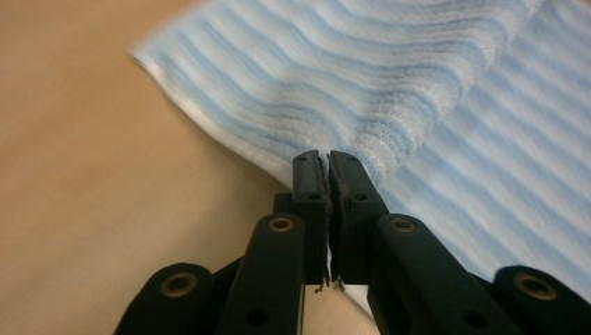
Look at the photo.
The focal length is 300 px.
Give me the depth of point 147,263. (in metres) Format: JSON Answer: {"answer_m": 0.151}
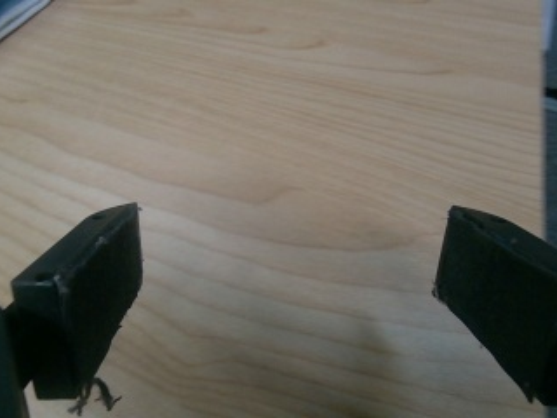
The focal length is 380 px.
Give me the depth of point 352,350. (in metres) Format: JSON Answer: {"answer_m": 0.122}
